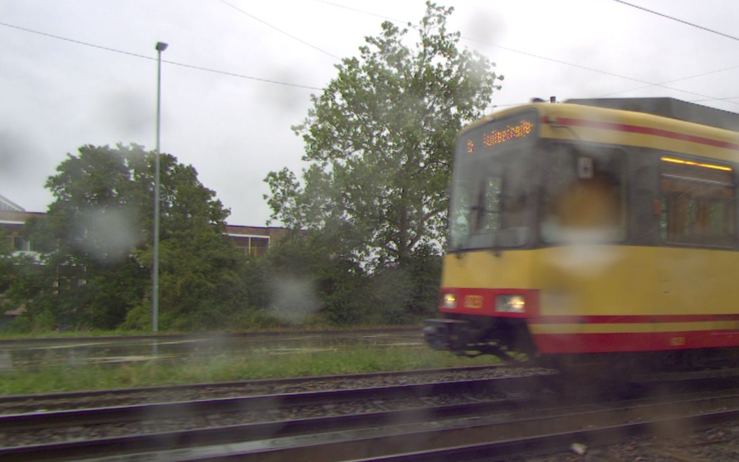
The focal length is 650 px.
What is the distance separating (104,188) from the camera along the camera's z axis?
35.6 m

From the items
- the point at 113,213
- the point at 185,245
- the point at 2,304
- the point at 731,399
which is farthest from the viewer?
the point at 113,213

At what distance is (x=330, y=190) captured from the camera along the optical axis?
2898 cm

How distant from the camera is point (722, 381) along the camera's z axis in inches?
328

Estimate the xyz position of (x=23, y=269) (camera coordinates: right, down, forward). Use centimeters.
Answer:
(-1816, 203, 3604)

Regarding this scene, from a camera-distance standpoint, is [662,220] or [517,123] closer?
[662,220]

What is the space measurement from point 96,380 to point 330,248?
1049 inches

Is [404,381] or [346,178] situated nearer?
[404,381]

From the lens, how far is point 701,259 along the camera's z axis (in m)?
8.04

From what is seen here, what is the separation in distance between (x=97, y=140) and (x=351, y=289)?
63.2 feet

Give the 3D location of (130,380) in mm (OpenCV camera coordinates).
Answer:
(-3005, 1841, 8430)

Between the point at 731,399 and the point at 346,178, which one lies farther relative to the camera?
the point at 346,178

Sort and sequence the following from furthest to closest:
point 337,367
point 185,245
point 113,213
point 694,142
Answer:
point 113,213, point 185,245, point 337,367, point 694,142

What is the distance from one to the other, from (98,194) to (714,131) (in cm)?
3233

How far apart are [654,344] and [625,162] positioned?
8.12 feet

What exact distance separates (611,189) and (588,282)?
1.15m

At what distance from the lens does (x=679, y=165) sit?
7.98 m

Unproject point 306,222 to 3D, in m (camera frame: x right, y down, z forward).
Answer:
(-3.18, -0.42, 33.78)

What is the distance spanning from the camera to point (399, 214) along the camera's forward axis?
30330 millimetres

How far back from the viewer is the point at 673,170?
799cm

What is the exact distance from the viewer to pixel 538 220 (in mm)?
10003

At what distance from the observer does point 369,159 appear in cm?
3177

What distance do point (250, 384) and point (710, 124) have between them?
7004mm
